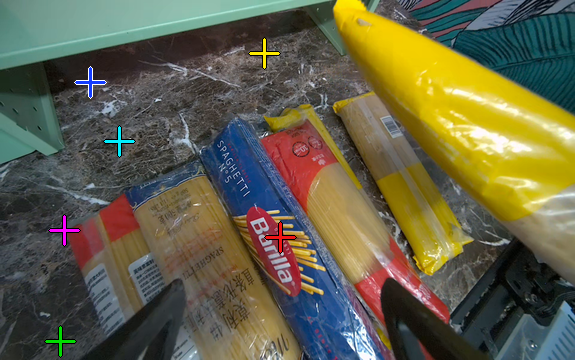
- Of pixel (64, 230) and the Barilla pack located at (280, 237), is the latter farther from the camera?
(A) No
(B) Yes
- (A) No
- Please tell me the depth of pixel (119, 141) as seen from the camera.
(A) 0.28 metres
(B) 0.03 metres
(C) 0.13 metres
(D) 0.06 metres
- (A) 0.28 metres
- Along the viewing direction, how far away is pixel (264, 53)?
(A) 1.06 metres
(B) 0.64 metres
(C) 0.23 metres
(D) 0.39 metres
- (D) 0.39 metres
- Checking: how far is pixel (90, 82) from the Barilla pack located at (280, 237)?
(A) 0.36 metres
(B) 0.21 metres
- (A) 0.36 metres
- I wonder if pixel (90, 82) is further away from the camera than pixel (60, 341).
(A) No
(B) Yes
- (B) Yes
